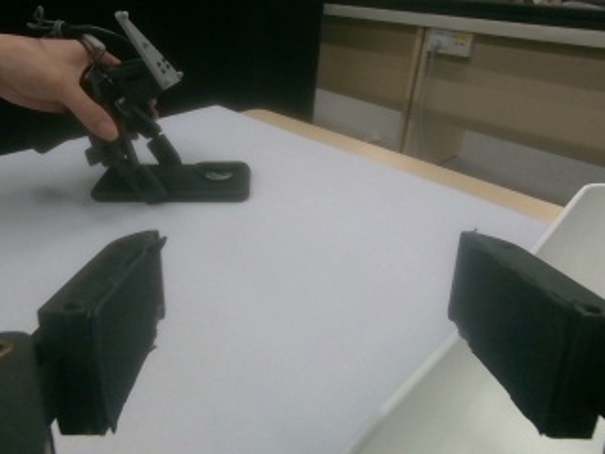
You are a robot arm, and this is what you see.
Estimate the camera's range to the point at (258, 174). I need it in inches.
19.0
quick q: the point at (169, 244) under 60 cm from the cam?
yes
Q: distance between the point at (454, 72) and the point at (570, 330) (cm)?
174.4
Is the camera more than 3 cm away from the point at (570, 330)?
yes
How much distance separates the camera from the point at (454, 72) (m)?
1.614
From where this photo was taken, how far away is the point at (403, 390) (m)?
0.128
